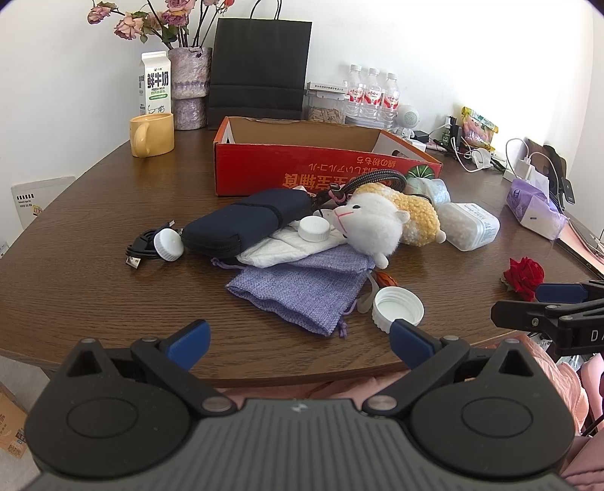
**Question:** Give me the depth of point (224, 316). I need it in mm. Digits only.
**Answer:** 195

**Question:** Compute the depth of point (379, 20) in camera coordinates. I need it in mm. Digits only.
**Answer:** 625

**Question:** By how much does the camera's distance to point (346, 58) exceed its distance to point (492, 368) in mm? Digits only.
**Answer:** 634

